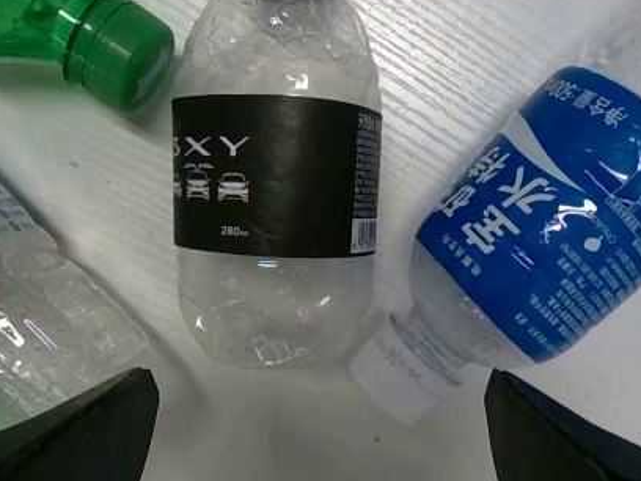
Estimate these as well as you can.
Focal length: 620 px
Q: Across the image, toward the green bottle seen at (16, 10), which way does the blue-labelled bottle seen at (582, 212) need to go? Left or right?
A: left
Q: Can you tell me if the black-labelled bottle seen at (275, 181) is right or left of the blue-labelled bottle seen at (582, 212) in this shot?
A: left
